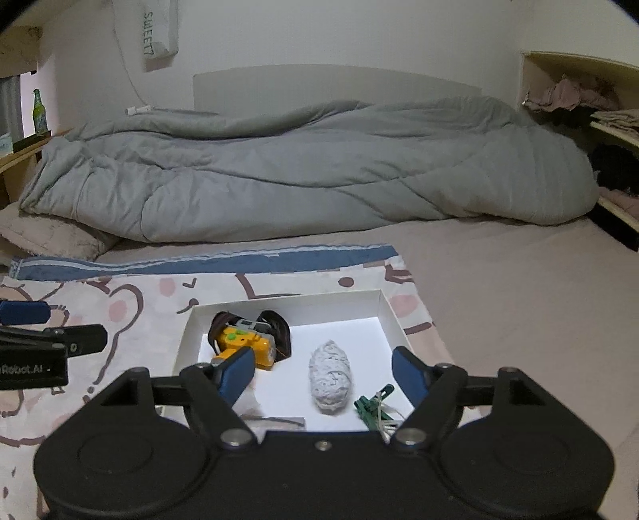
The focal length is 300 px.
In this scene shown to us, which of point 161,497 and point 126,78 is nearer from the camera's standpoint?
point 161,497

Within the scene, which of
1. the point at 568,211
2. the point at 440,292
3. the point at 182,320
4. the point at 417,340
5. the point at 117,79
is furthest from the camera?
the point at 117,79

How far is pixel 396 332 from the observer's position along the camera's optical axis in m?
0.370

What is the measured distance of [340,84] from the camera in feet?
3.124

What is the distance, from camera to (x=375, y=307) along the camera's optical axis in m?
0.431

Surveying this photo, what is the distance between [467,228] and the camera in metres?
0.694

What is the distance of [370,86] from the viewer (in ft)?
3.161

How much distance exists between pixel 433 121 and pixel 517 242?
49.6cm

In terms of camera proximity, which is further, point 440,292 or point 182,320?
point 440,292

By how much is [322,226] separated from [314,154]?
0.185 metres

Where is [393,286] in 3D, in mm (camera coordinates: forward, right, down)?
(467, 107, 13)

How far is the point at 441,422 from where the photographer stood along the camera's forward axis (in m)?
0.060

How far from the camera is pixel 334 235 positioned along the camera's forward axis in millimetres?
662

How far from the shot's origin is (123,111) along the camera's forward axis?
0.852m

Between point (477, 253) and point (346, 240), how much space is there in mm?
296

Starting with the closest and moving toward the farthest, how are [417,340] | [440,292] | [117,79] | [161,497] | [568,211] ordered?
[161,497] → [417,340] → [440,292] → [568,211] → [117,79]

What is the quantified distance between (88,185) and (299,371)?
67.7cm

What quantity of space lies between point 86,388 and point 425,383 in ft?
1.488

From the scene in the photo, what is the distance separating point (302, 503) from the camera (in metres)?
0.039

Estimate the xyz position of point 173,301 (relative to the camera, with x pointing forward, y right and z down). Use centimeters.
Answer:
(44.4, -25.1, 3.8)

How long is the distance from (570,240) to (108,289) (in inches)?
45.65

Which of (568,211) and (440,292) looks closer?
(440,292)

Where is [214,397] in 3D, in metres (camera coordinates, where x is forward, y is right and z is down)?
(0.072, -0.030, 0.032)
